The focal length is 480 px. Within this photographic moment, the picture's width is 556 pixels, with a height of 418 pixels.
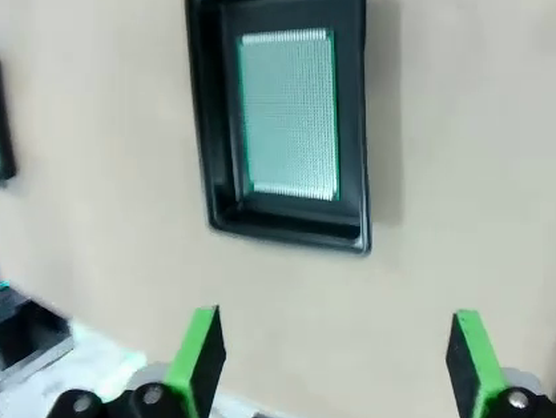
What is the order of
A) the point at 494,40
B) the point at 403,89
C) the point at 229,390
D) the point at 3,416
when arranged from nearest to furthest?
the point at 494,40 < the point at 403,89 < the point at 229,390 < the point at 3,416

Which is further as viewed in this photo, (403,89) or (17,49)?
(17,49)

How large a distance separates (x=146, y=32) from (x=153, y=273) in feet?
0.810

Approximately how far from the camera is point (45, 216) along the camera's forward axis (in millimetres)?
601

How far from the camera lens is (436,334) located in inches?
13.28

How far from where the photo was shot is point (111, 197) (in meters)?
0.498

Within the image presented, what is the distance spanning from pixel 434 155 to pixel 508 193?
0.055 metres

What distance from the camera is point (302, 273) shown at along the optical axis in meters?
0.387

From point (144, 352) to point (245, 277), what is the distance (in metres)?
0.234

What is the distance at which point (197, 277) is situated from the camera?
1.510 ft

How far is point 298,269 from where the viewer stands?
0.388m

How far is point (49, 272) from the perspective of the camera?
0.648m

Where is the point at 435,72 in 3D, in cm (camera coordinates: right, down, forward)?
(9.7, -8.5, 27.6)

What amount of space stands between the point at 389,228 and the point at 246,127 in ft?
0.437

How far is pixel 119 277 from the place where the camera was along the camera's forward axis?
54.1 centimetres

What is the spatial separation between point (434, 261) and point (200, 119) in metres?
0.199

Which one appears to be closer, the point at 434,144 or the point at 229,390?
the point at 434,144

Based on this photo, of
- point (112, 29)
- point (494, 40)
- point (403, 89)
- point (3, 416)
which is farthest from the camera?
point (3, 416)

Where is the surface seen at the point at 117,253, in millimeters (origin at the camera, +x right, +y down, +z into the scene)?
(-184, 51, 525)

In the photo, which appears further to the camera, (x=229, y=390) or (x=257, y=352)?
(x=229, y=390)

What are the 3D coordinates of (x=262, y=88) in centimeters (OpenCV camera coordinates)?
(-1.2, -8.9, 34.6)

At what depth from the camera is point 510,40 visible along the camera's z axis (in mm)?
244

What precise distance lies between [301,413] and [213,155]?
0.270m
